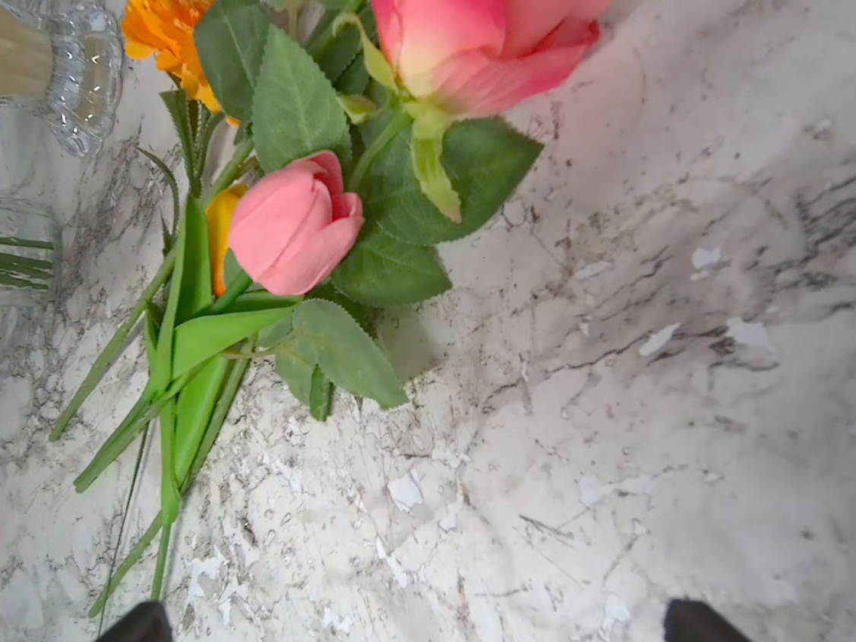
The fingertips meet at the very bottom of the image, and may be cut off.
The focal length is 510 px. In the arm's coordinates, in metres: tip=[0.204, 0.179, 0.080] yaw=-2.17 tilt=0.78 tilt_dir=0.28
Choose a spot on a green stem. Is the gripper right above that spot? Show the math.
Green stem: pixel (83, 387)
Spot straight below the gripper: (563, 524)
Offset right in the image ≈ -0.324 m
Offset up in the image ≈ 0.024 m
Image right, in the arm's axes = (cos(yaw), sin(yaw)) = (cos(-2.17), sin(-2.17)) = (-0.564, -0.826)
Image up, in the arm's axes = (-sin(yaw), cos(yaw)) = (0.826, -0.564)
Move = offset right × image right + offset up × image up = -0.324 × (-0.564, -0.826) + 0.024 × (0.826, -0.564) = (0.203, 0.254) m
Target = tip + move = (0.204, 0.179) + (0.203, 0.254) = (0.407, 0.433) m
Distance to move = √(0.203² + 0.254²) = 0.325 m
Lined up (within 0.02 m)? 0.325 ≥ 0.02, so no
